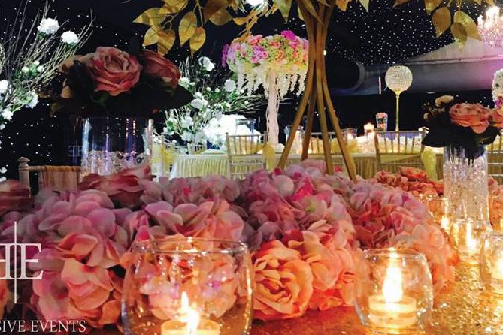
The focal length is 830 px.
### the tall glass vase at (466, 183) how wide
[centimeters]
I'd put it at 9.2 cm.

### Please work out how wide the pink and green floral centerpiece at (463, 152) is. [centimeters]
Approximately 15.7 cm.

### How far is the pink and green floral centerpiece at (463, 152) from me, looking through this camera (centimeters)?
That's 182.1 cm.

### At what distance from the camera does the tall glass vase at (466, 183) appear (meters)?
I'd say 1.785 m.

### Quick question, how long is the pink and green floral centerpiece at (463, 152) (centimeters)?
Roughly 26.9 cm.

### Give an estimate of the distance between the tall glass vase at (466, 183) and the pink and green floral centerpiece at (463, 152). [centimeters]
approx 7.4 cm

